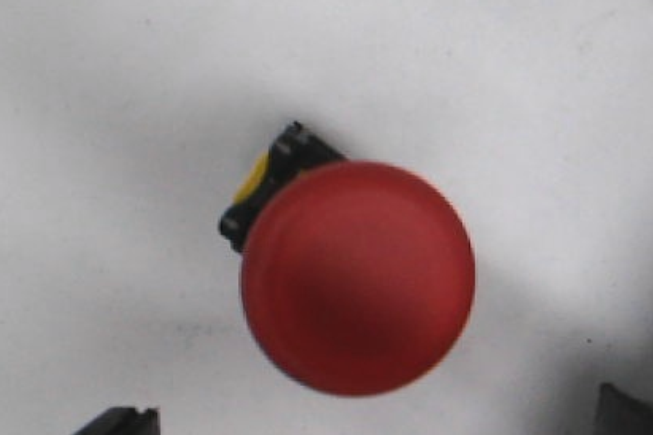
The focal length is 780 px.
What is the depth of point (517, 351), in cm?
21.7
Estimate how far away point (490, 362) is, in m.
0.216
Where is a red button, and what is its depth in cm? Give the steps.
Position in the image: (356, 256)
Opposite edges: (242, 278), (474, 278)
Size in the image = 474 - 242 = 232 px
Actual size: about 3.8 cm
Depth = focal length * actual size / size in the image = 780 * 3.8 / 232 = 12.8 cm
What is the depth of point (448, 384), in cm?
21.6
